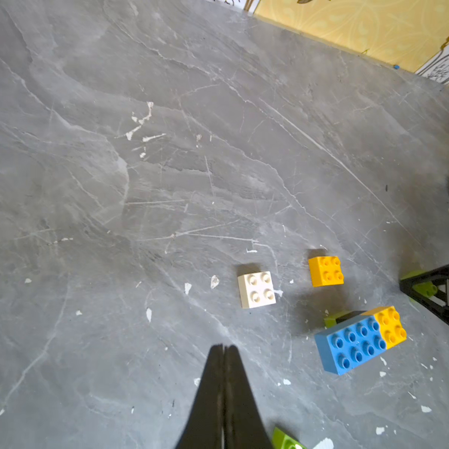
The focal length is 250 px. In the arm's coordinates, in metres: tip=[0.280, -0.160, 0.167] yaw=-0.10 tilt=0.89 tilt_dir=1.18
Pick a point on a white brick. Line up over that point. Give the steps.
White brick: pixel (256, 289)
Where the gripper would land: (162, 338)
Offset right in the image: about 0.090 m
Offset up in the image: about 0.043 m
Image right, in the arm's axes = (cos(yaw), sin(yaw)) = (cos(-0.10), sin(-0.10)) = (0.995, -0.100)
Image up, in the arm's axes = (-sin(yaw), cos(yaw)) = (0.100, 0.995)
Move = offset right * image right + offset up * image up = 0.090 * (0.995, -0.100) + 0.043 * (0.100, 0.995) = (0.094, 0.034) m
Goal = tip + move = (0.280, -0.160) + (0.094, 0.034) = (0.374, -0.126) m
Length of the move = sqrt(0.094^2 + 0.034^2) = 0.100 m
Lined up to begin with (within 0.02 m)? 0.100 >= 0.02, so no
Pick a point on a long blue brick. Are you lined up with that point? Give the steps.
Long blue brick: pixel (350, 343)
Where the gripper would land: (162, 338)
Offset right in the image: about 0.164 m
Offset up in the image: about -0.004 m
Image right, in the arm's axes = (cos(yaw), sin(yaw)) = (cos(-0.10), sin(-0.10)) = (0.995, -0.100)
Image up, in the arm's axes = (-sin(yaw), cos(yaw)) = (0.100, 0.995)
Move = offset right * image right + offset up * image up = 0.164 * (0.995, -0.100) + (-0.004) * (0.100, 0.995) = (0.163, -0.020) m
Goal = tip + move = (0.280, -0.160) + (0.163, -0.020) = (0.443, -0.180) m
Length of the move = sqrt(0.163^2 + (-0.020)^2) = 0.164 m
Lined up (within 0.02 m)? 0.164 >= 0.02, so no
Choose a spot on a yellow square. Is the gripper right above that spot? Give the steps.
Yellow square: pixel (390, 325)
Where the gripper would land: (162, 338)
Offset right in the image: about 0.220 m
Offset up in the image: about 0.010 m
Image right, in the arm's axes = (cos(yaw), sin(yaw)) = (cos(-0.10), sin(-0.10)) = (0.995, -0.100)
Image up, in the arm's axes = (-sin(yaw), cos(yaw)) = (0.100, 0.995)
Move = offset right * image right + offset up * image up = 0.220 * (0.995, -0.100) + 0.010 * (0.100, 0.995) = (0.220, -0.012) m
Goal = tip + move = (0.280, -0.160) + (0.220, -0.012) = (0.500, -0.172) m
Length of the move = sqrt(0.220^2 + (-0.012)^2) = 0.220 m
Lined up (within 0.02 m)? 0.220 >= 0.02, so no
